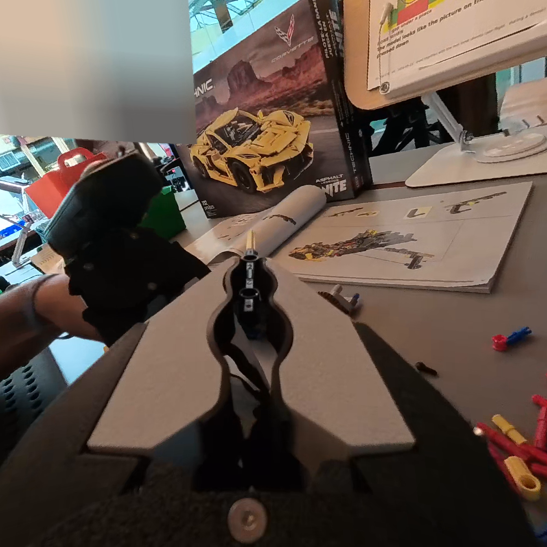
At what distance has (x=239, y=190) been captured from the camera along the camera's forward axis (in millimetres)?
670

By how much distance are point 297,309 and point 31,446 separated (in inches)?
2.85

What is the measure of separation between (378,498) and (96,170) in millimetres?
167

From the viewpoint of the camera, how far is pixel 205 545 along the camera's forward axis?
4.4 centimetres

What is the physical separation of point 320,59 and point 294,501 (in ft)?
1.699

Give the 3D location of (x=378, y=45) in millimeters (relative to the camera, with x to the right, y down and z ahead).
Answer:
(127, -280, 437)

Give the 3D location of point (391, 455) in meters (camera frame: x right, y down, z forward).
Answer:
(0.022, 0.035, 0.062)

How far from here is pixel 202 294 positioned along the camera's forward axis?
10.6cm

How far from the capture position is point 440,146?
602 mm

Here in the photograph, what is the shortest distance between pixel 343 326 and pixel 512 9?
40.3 cm

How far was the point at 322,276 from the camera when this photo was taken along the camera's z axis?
35.5 cm

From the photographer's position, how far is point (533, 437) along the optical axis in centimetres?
16.0

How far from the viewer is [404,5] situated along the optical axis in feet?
1.342

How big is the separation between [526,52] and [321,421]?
413 mm

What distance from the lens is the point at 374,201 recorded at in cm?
48.4

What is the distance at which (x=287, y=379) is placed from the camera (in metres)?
0.077

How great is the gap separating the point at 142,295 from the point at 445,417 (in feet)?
0.648

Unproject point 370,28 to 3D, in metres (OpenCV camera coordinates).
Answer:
(0.120, -0.304, 0.443)
